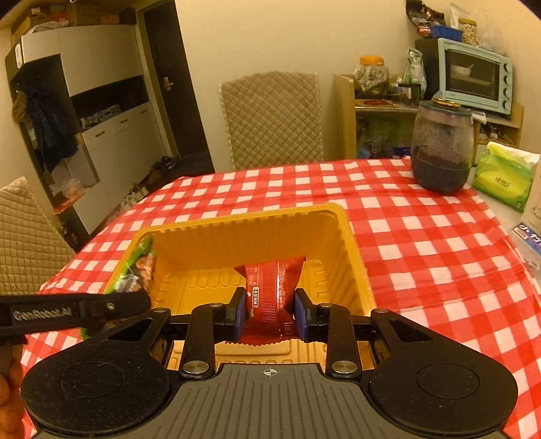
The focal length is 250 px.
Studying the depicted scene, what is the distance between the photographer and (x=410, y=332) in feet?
0.237

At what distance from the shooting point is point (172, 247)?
12.63 inches

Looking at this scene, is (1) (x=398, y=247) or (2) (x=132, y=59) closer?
(1) (x=398, y=247)

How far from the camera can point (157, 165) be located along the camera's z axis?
2698 millimetres

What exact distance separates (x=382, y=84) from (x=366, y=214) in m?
0.859

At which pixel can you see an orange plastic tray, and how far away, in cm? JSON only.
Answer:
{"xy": [351, 250], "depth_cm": 23.0}

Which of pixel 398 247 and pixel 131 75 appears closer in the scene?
pixel 398 247

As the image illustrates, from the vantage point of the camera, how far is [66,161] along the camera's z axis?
1684 mm

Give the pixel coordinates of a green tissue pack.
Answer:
(503,176)

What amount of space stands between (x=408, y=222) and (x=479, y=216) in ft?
0.489

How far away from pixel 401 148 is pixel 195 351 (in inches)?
53.67

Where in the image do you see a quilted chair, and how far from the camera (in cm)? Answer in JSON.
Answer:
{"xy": [270, 118], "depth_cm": 102.1}

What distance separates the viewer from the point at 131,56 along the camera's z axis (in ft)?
6.675

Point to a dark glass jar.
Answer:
[441, 148]

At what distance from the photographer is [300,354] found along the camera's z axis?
0.721 feet

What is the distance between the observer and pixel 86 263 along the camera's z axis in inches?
15.42

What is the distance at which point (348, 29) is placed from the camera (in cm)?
88.5

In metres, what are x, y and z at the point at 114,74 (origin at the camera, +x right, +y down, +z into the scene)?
(-1.616, -1.654, 1.855)

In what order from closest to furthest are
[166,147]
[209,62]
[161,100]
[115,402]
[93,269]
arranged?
[115,402] → [93,269] → [209,62] → [161,100] → [166,147]

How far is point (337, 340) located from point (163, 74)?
3.404 metres

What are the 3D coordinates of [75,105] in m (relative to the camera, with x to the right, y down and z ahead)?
(-1.756, -1.156, 1.556)

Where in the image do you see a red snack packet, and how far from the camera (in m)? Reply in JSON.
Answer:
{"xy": [270, 287], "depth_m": 0.127}
